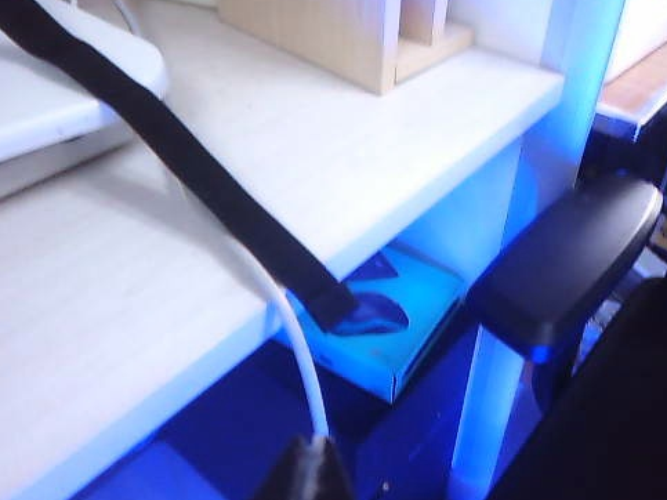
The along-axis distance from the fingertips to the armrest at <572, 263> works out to 32.6 cm.
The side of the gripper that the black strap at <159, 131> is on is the left.
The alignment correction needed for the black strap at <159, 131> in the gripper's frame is 10.9 cm to the left and 5.1 cm down.
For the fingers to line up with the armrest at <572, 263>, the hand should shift 15.3 cm to the right.
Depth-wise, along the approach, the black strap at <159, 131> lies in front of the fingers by 24.6 cm.
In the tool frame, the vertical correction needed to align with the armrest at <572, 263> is 18.9 cm down.
